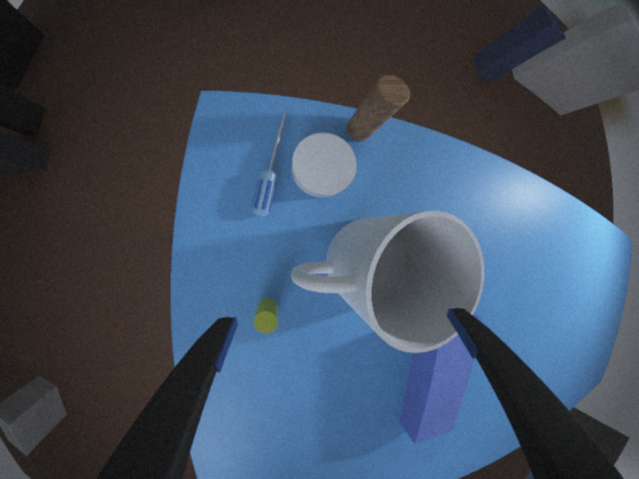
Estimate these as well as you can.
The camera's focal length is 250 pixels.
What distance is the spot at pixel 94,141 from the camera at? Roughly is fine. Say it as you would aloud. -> ninety-six centimetres
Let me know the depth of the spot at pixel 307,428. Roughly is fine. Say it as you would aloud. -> twenty-five centimetres
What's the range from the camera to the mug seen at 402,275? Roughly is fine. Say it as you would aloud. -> twenty-five centimetres
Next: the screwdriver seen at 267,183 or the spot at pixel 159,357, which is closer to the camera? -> the screwdriver seen at 267,183
